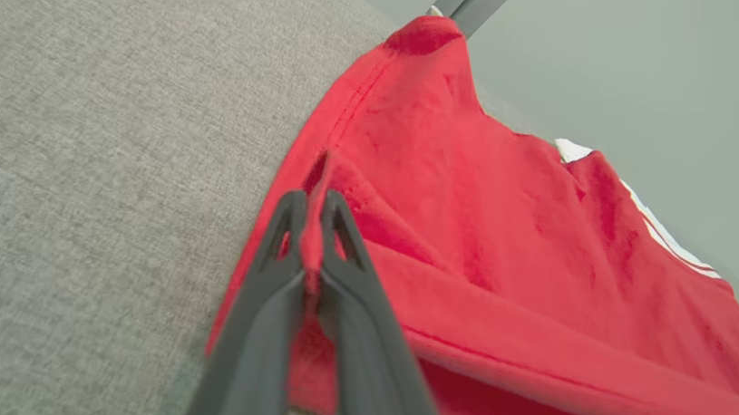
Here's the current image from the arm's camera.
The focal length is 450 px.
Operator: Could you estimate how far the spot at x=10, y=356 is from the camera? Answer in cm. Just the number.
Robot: 8.9
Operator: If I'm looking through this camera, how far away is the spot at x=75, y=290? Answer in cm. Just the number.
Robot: 10.4
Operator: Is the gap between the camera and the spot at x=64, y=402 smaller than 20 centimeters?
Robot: yep
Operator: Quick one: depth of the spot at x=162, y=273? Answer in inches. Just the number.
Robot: 4.7
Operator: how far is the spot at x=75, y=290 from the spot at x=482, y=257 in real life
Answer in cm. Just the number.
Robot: 15.5
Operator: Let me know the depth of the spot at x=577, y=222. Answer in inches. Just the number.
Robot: 10.9
